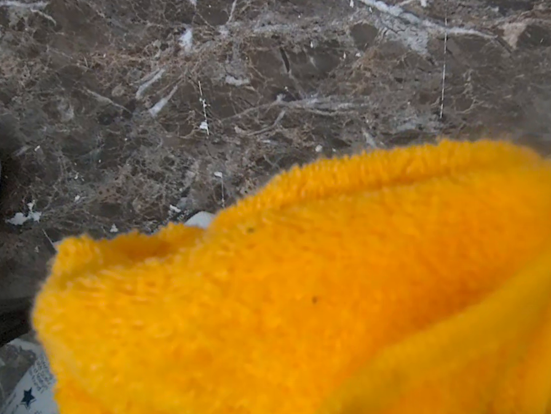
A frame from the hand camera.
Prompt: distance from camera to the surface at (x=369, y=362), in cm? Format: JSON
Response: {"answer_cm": 6.1}

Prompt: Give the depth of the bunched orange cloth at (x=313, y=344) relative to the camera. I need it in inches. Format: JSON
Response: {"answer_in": 2.5}

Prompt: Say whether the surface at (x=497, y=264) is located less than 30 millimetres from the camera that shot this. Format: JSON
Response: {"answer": false}

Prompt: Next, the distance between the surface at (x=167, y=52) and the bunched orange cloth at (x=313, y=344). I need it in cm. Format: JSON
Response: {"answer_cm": 26.6}

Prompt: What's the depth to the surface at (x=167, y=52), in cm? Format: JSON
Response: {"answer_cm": 29.6}

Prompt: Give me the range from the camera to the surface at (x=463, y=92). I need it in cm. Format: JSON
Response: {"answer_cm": 22.3}

